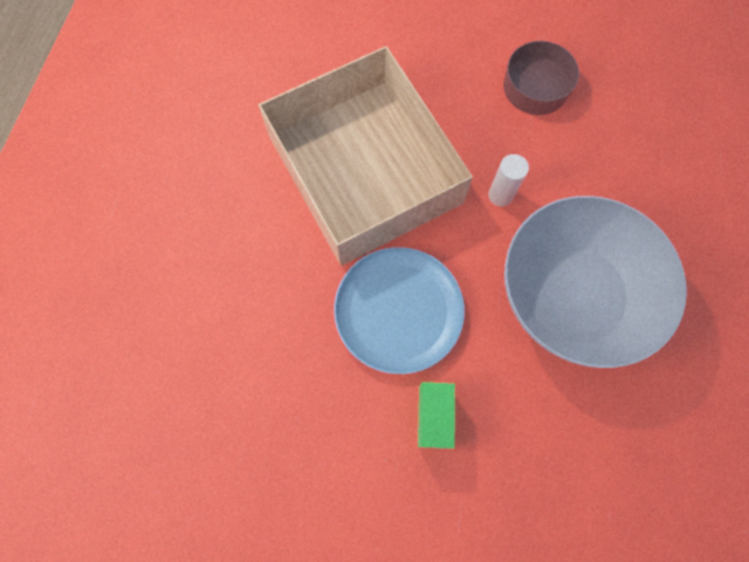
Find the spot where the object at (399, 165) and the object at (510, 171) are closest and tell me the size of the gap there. 1.1 inches
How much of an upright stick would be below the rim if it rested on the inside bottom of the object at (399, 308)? 0.5 inches
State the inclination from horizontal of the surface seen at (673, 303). 71 deg
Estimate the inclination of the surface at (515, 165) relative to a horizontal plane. 0 deg
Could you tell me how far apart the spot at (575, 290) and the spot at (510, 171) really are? 5.5 inches
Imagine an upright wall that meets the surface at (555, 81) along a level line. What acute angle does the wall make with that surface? 90 deg
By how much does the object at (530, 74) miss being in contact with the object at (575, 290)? 5.2 inches
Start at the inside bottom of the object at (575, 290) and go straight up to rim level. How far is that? 2.0 inches
